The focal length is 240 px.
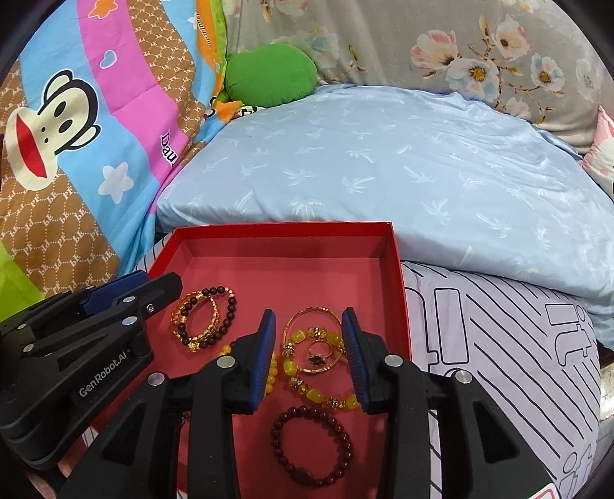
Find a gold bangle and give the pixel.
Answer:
(307, 314)

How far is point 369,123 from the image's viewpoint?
45.1cm

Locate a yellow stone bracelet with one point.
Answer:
(318, 395)

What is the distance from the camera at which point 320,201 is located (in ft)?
0.88

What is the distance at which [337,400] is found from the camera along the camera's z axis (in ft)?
0.50

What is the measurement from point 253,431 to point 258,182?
0.29 m

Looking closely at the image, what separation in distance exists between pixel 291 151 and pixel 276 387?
34.7 cm

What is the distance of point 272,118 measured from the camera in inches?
21.85

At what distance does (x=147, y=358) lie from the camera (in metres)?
0.07

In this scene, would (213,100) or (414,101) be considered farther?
(414,101)

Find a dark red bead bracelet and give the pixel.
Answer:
[311, 445]

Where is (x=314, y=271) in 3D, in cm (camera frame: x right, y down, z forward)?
(0.7, 1.3, 24.4)

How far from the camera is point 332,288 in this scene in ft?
0.75

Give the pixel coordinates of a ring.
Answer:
(318, 355)

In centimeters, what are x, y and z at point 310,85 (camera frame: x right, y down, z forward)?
(1.0, -63.7, 71.1)

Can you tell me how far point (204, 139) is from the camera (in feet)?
1.55

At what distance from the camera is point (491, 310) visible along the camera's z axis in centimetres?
18.0

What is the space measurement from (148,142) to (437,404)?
46.9cm

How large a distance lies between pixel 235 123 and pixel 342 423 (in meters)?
0.70

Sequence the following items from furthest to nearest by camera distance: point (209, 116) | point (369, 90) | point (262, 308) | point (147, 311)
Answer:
1. point (369, 90)
2. point (209, 116)
3. point (262, 308)
4. point (147, 311)

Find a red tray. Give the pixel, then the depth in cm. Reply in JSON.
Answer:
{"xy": [284, 235], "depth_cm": 24.0}

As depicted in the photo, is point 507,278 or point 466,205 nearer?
point 507,278

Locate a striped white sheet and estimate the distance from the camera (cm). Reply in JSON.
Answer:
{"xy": [498, 346], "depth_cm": 15.6}
